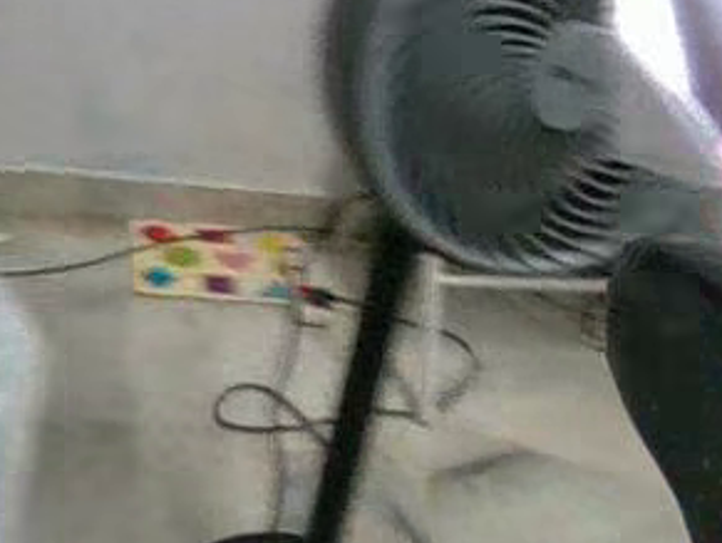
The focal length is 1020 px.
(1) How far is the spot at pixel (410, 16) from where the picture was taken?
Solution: about 532 mm
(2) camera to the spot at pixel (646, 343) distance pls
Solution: about 102 mm
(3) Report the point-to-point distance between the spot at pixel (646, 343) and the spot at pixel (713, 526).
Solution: about 18 mm
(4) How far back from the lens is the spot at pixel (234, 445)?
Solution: about 1208 mm
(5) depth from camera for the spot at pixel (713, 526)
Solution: about 92 mm
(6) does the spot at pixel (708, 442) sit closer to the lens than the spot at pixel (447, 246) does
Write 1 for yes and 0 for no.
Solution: 1
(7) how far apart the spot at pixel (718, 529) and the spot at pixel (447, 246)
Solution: about 513 mm
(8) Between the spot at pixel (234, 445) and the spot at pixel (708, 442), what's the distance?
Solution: about 1146 mm
